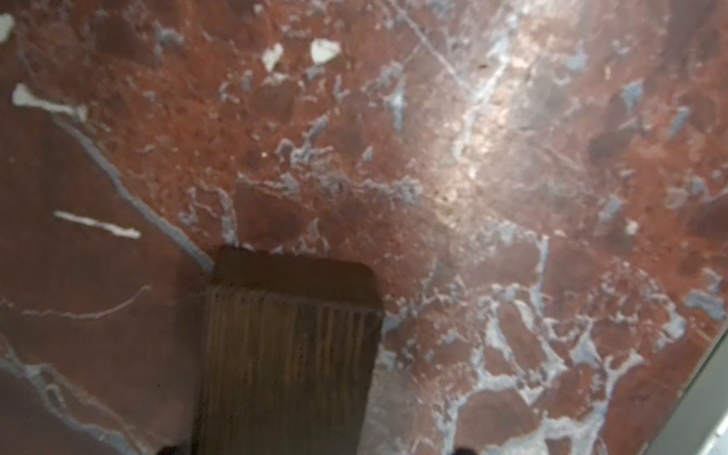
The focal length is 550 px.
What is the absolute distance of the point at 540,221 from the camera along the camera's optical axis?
0.105 meters

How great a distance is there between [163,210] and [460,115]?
0.055 meters

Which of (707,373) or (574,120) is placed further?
(707,373)

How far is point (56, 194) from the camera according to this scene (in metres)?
0.094

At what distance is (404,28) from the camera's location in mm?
90

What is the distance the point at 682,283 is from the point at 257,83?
0.294 feet

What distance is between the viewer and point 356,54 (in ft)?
0.297

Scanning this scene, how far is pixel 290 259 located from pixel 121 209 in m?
0.032

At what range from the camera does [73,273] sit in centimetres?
10.0

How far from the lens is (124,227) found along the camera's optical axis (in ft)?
0.321

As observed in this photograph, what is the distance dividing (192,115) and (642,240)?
0.284ft

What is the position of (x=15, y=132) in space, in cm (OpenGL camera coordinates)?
(-6.0, 1.5, -8.9)

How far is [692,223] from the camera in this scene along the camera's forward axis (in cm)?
10.9

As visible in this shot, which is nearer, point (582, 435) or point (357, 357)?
point (357, 357)

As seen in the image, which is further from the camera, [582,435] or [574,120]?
[582,435]

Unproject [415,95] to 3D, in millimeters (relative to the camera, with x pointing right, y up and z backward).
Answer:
(9, 22, -94)

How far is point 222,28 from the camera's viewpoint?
0.285ft

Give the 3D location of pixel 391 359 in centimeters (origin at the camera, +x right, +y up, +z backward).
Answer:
(0.5, -2.4, -11.3)

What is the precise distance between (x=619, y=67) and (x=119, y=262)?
3.76 inches

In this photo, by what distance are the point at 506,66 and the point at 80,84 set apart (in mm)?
73

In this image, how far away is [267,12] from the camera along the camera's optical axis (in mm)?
87
